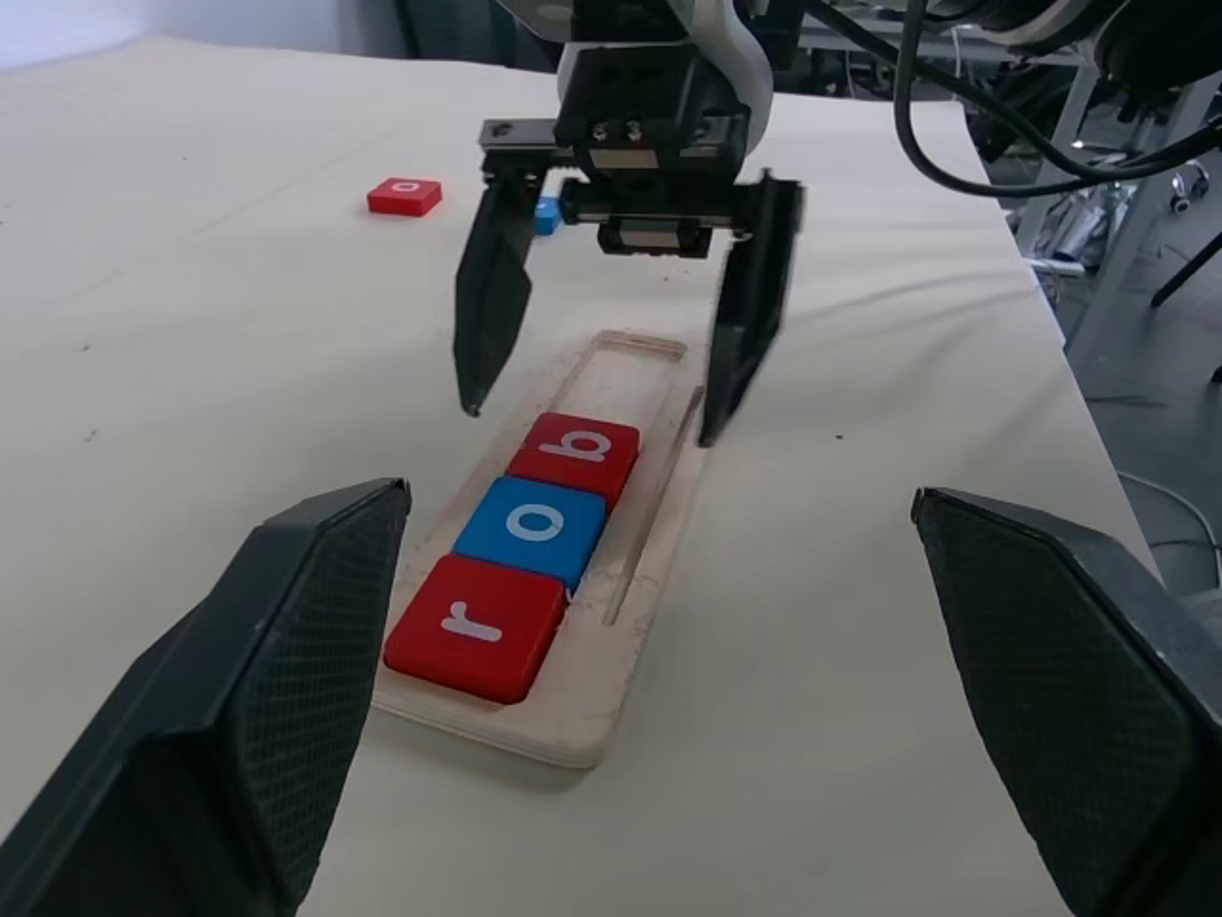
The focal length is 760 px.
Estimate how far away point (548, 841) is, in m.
0.147
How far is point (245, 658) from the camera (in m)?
0.061
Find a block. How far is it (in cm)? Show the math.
Location: (478, 629)
Edges: (409, 605), (546, 647)
Size in pixels = sqrt((546 - 409)^2 + (647 - 605)^2) = 143 px
True size ≈ 3.4 cm
Depth = focal length * true size / size in pixels = 760 * 3.4 / 143 = 18.1 cm
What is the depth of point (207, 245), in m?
0.382
